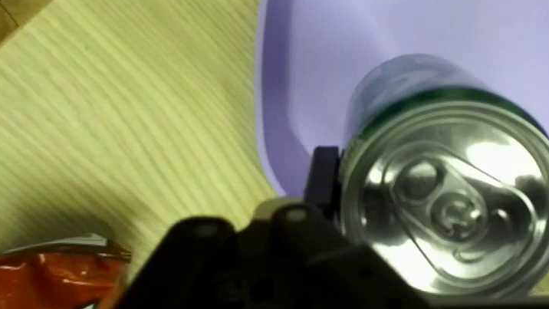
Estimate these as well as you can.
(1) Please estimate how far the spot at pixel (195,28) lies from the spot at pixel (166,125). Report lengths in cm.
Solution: 5.4
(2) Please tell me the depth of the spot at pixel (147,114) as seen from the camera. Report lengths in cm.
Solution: 29.9
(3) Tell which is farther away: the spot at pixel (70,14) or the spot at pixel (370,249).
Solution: spot at pixel (70,14)
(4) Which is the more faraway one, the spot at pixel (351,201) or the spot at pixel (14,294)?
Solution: spot at pixel (14,294)
